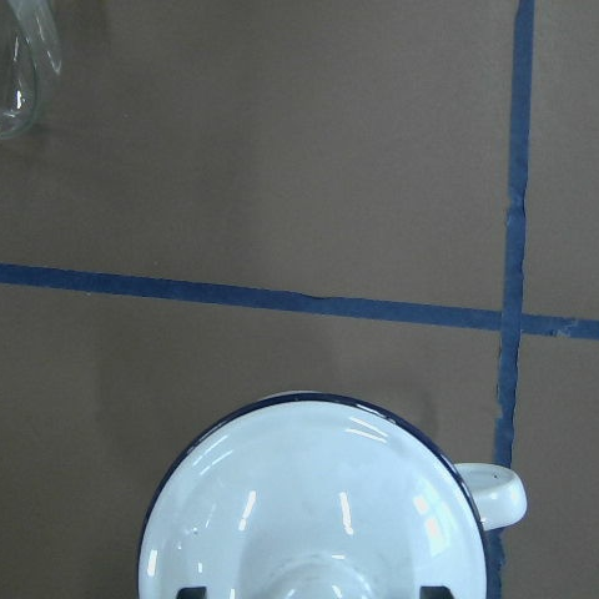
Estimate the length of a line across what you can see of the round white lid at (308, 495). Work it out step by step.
Physical size: about 13.6 cm
Edge pixels: (156, 495), (524, 495)
Size in the image = 524 - 156 = 368 px
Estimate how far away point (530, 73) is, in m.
0.29
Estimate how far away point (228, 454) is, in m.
0.19
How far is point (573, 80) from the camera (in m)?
0.29
